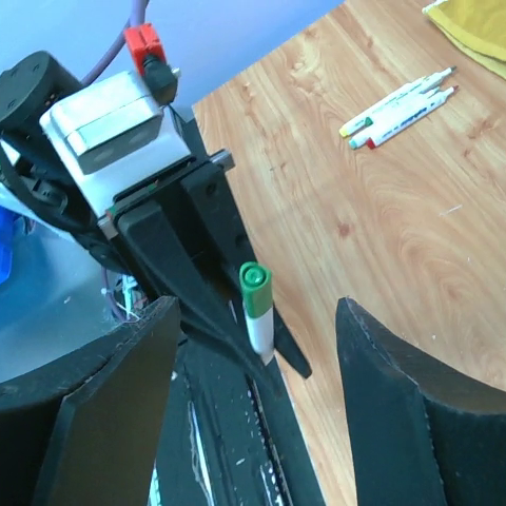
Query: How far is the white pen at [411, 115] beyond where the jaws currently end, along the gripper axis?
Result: 343 millimetres.
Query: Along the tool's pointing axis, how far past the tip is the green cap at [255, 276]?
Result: Something like 31 millimetres.
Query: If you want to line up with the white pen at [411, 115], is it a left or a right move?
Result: Going by the photo, right.
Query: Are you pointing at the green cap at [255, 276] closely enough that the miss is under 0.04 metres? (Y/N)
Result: Y
